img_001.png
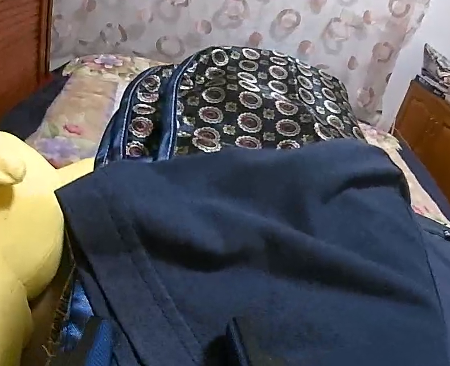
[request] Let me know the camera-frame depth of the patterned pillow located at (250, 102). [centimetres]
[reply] It's about 22.0 centimetres away.
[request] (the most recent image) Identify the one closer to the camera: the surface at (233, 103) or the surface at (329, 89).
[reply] The surface at (233, 103), I think.
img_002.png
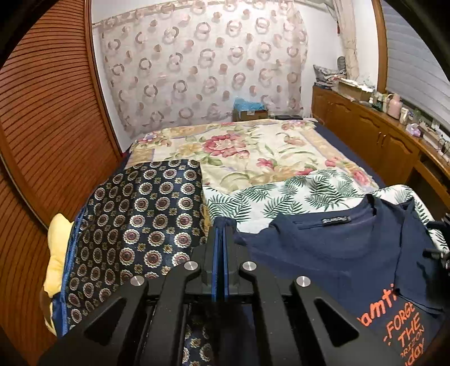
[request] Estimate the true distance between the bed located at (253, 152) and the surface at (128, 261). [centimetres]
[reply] Somewhere around 88.3 centimetres.
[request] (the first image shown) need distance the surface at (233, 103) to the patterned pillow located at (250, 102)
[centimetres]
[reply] 1.1 centimetres or so.
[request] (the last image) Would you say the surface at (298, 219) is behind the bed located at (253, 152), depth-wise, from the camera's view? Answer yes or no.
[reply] No.
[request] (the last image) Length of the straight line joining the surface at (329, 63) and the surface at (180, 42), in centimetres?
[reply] I'd say 181.6 centimetres.
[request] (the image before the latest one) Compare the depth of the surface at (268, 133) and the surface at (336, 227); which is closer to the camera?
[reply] It's the surface at (336, 227).
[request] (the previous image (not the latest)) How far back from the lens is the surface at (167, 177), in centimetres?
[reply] 15.0 centimetres or so.
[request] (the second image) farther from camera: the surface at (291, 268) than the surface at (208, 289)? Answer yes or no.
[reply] Yes.
